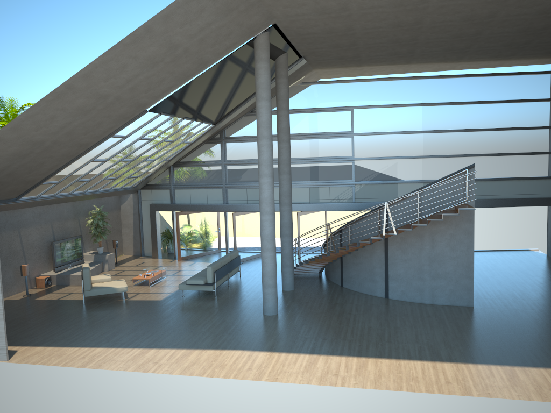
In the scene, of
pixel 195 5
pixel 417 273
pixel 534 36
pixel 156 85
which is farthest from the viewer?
pixel 534 36

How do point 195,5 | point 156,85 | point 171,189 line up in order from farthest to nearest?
point 171,189
point 156,85
point 195,5

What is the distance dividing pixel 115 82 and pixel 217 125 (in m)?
7.35

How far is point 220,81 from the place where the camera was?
511 inches

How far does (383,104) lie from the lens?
1721 cm

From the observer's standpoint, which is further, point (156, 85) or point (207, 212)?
point (207, 212)

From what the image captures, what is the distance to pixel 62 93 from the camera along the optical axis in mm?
9046

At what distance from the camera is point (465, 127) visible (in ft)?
56.1

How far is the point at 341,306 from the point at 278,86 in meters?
6.39

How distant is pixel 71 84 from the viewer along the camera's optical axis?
8.88 m

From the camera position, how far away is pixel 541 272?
15493 mm

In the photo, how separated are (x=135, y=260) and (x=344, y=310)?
10.5 meters

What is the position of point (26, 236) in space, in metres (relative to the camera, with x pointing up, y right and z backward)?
(-0.97, -7.97, -15.28)

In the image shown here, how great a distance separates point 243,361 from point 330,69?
38.2 ft

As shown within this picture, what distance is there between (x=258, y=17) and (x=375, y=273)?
738cm

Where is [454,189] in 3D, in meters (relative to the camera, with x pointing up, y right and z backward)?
(0.44, 4.51, -11.99)

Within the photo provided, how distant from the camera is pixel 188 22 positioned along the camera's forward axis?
9.02m

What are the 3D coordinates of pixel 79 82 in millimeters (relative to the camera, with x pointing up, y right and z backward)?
(2338, -3681, -8956)

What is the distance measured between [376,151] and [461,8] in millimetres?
7133

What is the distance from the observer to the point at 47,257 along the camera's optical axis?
16222 mm

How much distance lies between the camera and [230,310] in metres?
12.5

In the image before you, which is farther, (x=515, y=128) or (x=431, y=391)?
(x=515, y=128)
